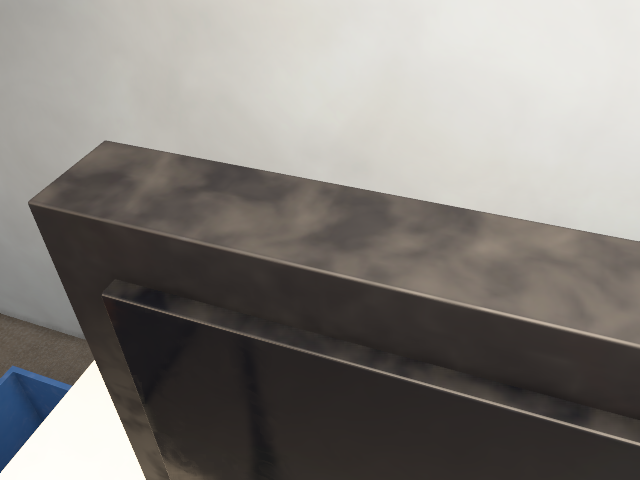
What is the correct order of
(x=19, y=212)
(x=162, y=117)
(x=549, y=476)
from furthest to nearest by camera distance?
1. (x=19, y=212)
2. (x=162, y=117)
3. (x=549, y=476)

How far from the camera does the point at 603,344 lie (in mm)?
271

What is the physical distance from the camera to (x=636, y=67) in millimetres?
1066

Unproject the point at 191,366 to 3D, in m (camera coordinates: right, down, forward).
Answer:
(-0.084, 0.083, 0.386)

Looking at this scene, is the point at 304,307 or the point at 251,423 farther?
the point at 251,423

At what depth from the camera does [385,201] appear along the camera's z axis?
1.164 feet

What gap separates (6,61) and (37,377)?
968 millimetres

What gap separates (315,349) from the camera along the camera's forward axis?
0.333 meters

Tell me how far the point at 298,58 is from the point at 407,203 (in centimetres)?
102.3

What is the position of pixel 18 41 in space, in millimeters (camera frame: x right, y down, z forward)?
(-799, -526, 1563)

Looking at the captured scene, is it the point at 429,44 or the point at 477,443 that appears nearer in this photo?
the point at 477,443

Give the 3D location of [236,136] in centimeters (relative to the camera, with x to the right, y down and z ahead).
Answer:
(-21.2, -26.2, 149.6)

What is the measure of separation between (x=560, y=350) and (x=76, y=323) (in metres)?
2.398

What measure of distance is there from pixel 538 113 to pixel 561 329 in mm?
1008

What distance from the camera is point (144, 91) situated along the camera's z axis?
1.514 m

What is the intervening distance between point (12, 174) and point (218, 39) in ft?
3.294

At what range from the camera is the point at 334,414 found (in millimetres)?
361

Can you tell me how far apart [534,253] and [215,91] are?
123.4 centimetres

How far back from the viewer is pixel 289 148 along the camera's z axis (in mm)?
1460

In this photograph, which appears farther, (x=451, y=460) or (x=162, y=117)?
(x=162, y=117)

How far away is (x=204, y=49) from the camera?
4.498 ft

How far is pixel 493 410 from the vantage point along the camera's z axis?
305 mm

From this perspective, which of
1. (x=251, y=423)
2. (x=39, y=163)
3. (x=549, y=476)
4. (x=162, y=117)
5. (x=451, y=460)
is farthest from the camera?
(x=39, y=163)
